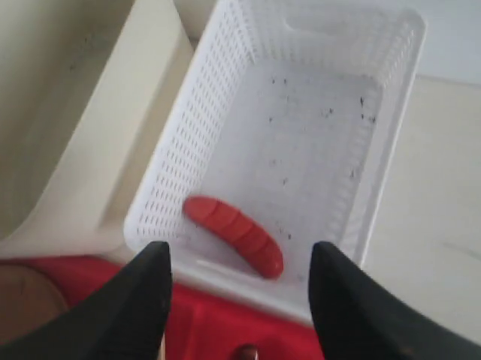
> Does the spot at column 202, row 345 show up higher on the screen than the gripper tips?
No.
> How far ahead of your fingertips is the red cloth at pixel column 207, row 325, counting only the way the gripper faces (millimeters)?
The red cloth is 124 mm ahead.
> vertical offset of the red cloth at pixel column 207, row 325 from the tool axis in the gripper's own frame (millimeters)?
In the gripper frame, the vertical correction needed to align with the red cloth at pixel column 207, row 325 is 141 mm down.
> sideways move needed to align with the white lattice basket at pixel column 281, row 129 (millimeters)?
38 mm to the right to line up with the white lattice basket.
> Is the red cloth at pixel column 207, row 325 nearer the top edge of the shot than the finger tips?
No.
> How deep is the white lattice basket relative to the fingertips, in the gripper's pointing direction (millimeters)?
Something like 213 mm.
